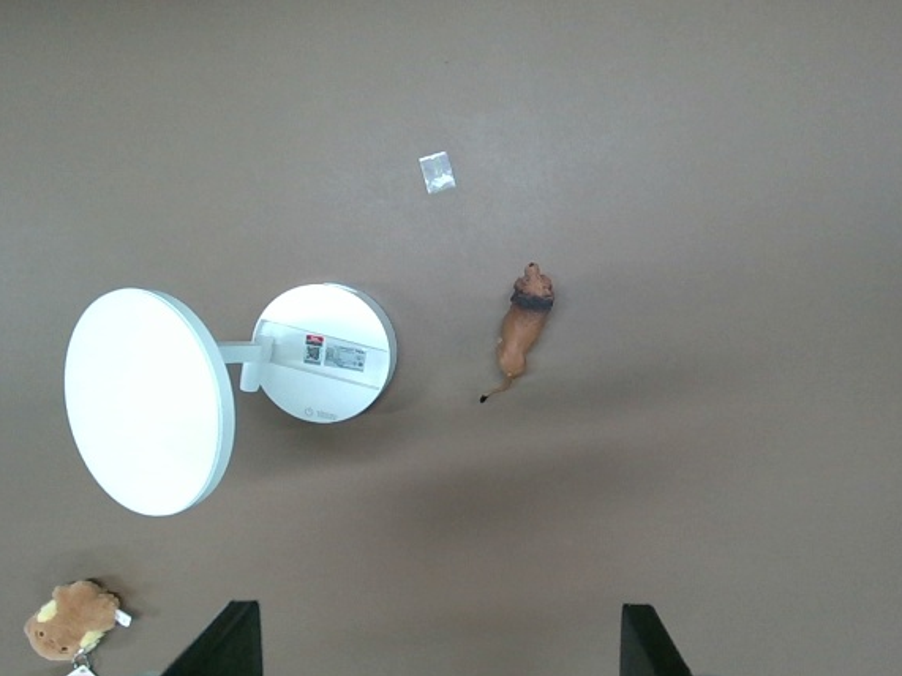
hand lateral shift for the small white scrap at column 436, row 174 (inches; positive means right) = -1.1
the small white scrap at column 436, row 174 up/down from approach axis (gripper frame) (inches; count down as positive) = -8.2
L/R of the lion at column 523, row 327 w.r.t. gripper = right
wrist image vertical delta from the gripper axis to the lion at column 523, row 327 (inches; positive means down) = -3.1
